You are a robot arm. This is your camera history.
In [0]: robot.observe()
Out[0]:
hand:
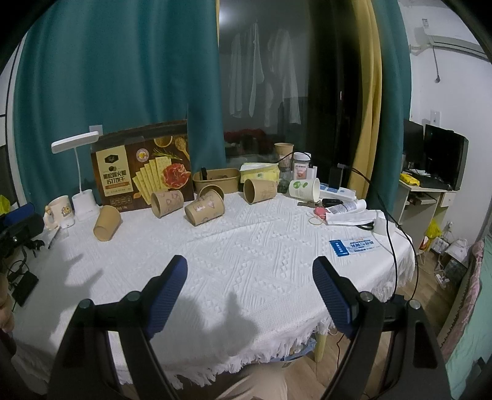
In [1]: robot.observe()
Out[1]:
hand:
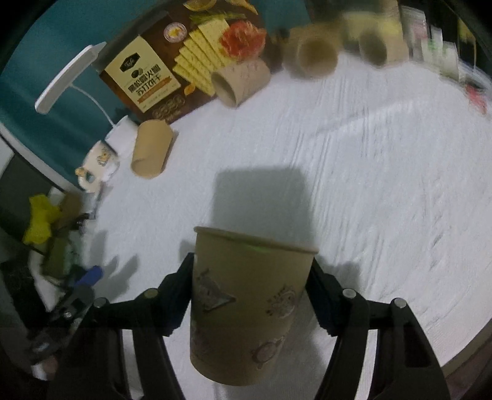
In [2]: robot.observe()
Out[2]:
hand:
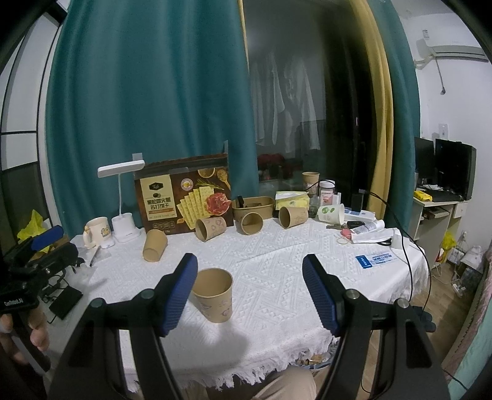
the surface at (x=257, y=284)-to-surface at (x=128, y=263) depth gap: 6.3cm.
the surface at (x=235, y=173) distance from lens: 72.8cm.
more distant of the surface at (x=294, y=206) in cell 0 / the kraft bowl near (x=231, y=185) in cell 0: The kraft bowl near (x=231, y=185) in cell 0.
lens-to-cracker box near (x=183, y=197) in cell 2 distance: 60.2cm.
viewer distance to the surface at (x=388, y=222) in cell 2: 91.4cm.
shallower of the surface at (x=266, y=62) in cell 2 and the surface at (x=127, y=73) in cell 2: The surface at (x=127, y=73) in cell 2.
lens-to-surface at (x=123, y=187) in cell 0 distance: 49.4cm.
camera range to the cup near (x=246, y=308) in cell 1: 7.3cm.
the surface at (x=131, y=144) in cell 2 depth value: 58.4cm.
